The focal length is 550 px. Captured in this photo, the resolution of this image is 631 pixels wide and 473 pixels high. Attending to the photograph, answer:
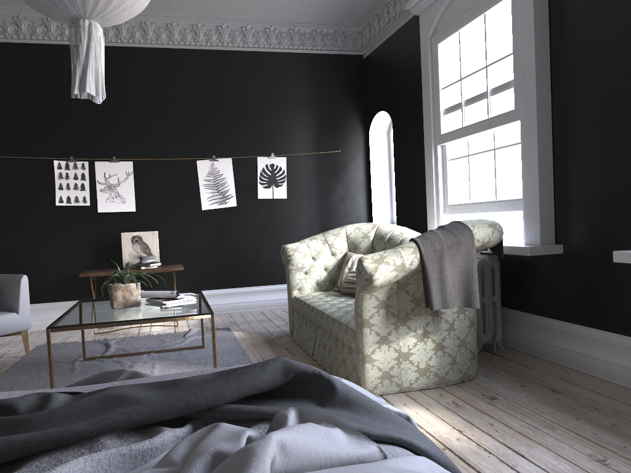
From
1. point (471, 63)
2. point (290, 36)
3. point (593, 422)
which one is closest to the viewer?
point (593, 422)

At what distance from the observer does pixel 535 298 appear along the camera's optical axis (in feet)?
14.6

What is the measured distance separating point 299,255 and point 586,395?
10.2 feet

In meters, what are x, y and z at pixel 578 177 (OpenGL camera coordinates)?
(1.88, 0.50, -3.91)

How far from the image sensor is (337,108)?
25.4ft

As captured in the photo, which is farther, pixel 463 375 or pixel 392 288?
pixel 463 375

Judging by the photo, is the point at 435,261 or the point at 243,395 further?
the point at 435,261

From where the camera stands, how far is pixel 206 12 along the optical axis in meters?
6.97

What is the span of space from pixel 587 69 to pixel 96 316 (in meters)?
3.87

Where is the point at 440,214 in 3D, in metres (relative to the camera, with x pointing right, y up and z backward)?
(1.30, 0.34, -5.68)

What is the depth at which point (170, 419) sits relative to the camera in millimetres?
1289

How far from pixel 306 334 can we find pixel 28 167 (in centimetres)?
424

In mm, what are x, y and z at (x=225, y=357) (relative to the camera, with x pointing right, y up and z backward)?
(-804, -981, -4864)

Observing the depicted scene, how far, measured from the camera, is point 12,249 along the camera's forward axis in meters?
6.70

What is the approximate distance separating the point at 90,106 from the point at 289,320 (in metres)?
3.78

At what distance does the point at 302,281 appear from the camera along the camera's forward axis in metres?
5.72

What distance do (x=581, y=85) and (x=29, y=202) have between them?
615cm

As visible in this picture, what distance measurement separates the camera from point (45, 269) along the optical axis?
22.3 feet

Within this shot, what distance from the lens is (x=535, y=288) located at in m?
4.45

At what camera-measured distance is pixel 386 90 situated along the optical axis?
7.11 metres

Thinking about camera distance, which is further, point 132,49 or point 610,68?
point 132,49

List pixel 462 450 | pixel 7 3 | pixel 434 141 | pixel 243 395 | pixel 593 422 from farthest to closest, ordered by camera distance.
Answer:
1. pixel 7 3
2. pixel 434 141
3. pixel 593 422
4. pixel 462 450
5. pixel 243 395

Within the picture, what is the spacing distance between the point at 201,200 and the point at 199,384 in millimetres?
6064
